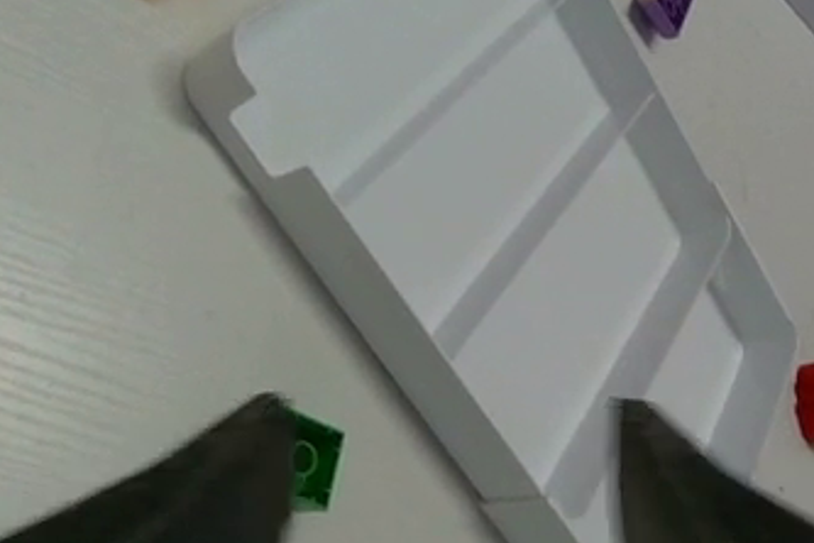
- lateral correction for the green lego @ (319, 441): left
- the green lego @ (319, 441) forward separation from the fingertips along the tool axis (cm): 11
